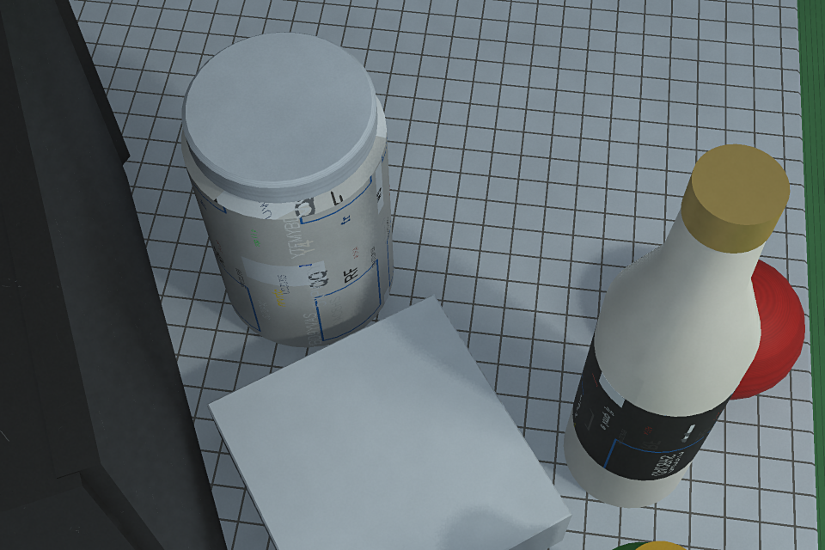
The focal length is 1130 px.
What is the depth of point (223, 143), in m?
0.458
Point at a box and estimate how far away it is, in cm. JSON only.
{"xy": [388, 447], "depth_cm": 50.6}
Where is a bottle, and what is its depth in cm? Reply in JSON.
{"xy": [675, 334], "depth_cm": 39.7}
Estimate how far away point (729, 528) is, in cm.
52.9
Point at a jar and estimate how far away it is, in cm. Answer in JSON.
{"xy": [292, 185], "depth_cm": 45.0}
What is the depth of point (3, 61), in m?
0.305
